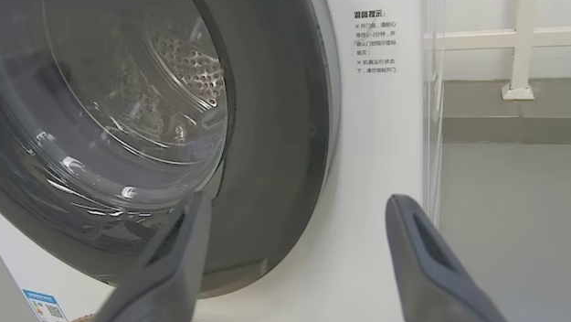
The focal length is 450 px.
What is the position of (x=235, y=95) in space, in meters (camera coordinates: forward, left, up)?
(0.343, 0.038, 0.050)

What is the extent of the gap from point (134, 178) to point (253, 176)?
8.08 inches

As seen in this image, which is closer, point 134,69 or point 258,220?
point 258,220

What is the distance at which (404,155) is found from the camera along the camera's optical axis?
358 millimetres

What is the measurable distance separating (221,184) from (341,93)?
0.431 ft

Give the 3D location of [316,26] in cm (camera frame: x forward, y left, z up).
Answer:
(29.2, -2.0, 8.8)

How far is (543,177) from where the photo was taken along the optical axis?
3.179ft

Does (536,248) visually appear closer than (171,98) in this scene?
No

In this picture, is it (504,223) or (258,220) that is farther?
(504,223)

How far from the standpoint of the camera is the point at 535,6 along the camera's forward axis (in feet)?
3.28

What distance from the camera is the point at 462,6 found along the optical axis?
1079 millimetres

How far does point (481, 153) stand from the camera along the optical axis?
1096 millimetres

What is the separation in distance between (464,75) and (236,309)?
921mm

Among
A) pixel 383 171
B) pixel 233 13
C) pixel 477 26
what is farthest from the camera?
pixel 477 26

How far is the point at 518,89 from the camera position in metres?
1.13

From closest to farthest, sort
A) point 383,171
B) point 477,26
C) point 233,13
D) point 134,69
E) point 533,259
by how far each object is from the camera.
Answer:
point 233,13 → point 383,171 → point 134,69 → point 533,259 → point 477,26

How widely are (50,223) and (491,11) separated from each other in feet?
3.42

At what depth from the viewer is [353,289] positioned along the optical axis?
0.45 metres

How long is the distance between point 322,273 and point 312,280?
0.055 ft

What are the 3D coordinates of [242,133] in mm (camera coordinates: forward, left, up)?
(356, 34, 22)

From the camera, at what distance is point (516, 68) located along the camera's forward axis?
1.10 metres

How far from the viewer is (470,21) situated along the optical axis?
1097 millimetres
